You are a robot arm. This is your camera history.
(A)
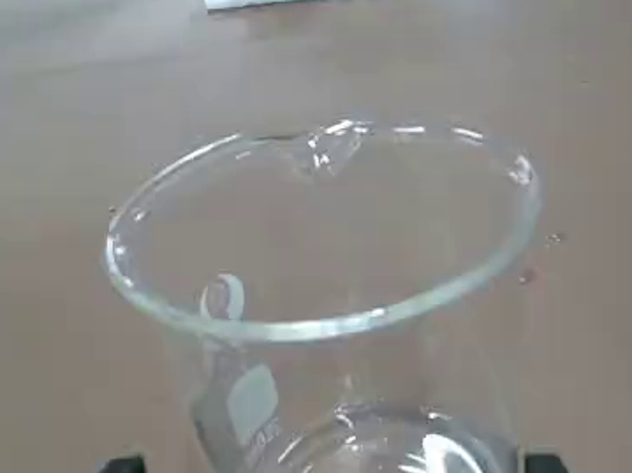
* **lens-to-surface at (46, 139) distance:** 19 inches
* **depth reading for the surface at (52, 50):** 28 inches
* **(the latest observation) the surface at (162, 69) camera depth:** 23 inches
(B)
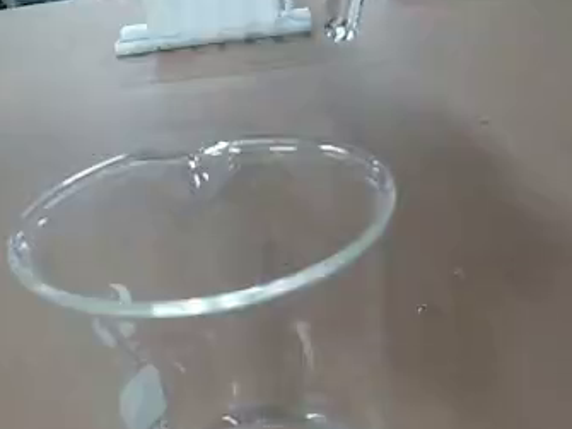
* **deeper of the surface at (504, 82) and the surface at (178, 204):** The surface at (504, 82)
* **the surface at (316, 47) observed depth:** 27 inches
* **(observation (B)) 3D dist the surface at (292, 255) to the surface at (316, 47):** 21 inches
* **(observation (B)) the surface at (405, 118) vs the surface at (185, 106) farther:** The surface at (185, 106)
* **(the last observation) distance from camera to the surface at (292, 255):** 7 inches
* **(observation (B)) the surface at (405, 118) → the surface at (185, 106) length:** 7 inches
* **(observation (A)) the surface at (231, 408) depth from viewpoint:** 8 inches
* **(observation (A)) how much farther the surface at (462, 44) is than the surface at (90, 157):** 3 inches
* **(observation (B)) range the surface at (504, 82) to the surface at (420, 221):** 9 inches
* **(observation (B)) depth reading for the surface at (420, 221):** 13 inches
